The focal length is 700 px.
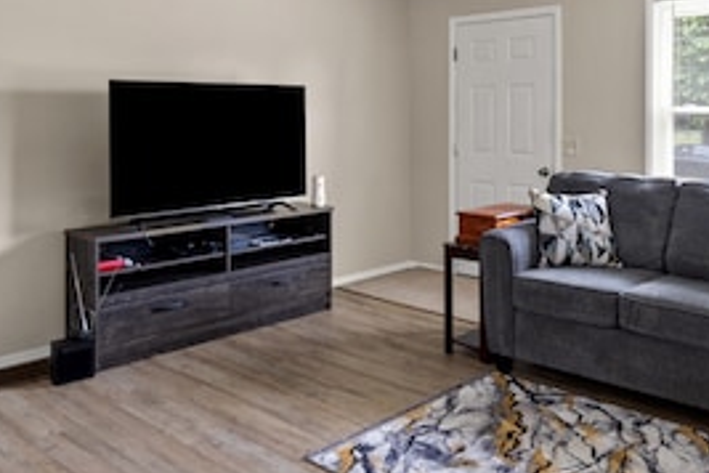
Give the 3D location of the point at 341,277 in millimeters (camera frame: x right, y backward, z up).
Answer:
(-65, -5645, -283)

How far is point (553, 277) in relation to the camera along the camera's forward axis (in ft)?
11.2

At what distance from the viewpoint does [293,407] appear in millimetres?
3402

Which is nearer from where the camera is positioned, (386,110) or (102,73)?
(102,73)

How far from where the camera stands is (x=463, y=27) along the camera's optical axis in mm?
5426

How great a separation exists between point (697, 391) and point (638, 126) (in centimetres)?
217

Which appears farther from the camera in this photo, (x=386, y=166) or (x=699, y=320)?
(x=386, y=166)

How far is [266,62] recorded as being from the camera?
16.3 feet

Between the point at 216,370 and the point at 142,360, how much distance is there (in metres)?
0.46

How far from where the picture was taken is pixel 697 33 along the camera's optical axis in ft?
13.8

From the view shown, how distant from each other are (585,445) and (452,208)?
124 inches

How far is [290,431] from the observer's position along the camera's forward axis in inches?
125

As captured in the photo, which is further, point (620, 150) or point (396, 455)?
point (620, 150)

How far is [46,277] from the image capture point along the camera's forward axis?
13.8 feet

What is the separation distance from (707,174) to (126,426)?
11.8 feet

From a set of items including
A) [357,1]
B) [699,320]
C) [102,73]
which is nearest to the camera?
[699,320]

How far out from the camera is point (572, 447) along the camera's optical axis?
286 centimetres

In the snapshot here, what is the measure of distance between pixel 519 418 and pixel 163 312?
2.06 meters

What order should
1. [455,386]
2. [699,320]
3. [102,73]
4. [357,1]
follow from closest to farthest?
[699,320] → [455,386] → [102,73] → [357,1]

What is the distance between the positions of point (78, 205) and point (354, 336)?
5.75ft

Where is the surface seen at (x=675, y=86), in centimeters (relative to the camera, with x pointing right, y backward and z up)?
(218, -438, 100)

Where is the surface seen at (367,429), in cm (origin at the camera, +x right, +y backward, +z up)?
(8, -314, -78)

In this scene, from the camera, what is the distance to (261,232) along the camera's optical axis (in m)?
4.71
